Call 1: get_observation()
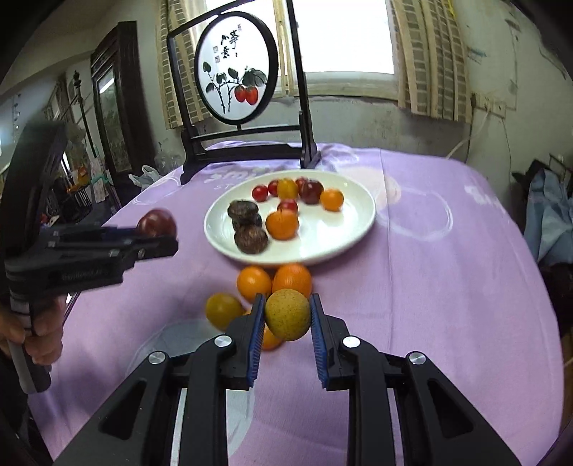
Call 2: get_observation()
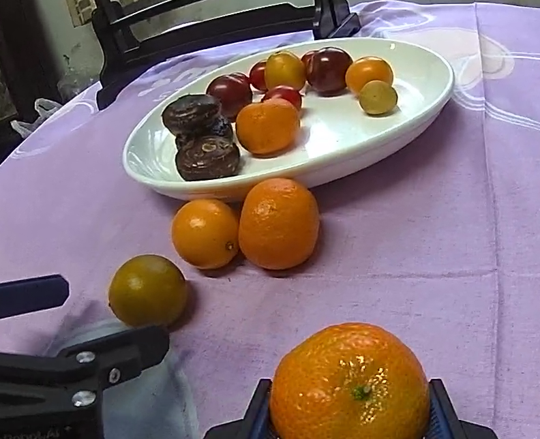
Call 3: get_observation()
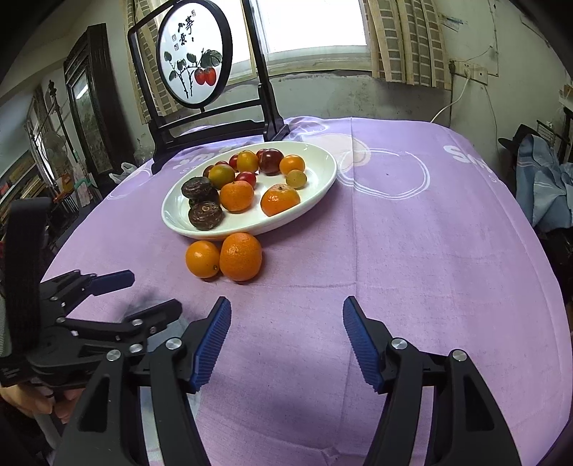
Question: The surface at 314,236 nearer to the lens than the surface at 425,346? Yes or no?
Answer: no

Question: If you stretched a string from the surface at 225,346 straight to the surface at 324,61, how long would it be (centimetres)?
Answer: 108.1 cm

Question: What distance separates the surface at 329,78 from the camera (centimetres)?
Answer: 78.4 cm

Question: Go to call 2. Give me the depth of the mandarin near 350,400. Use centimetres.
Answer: 8.8 cm

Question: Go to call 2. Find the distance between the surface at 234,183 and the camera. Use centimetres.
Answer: 21.7 cm

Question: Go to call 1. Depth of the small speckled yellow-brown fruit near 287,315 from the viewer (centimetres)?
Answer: 10.3 cm

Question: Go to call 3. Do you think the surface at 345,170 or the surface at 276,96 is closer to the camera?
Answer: the surface at 345,170

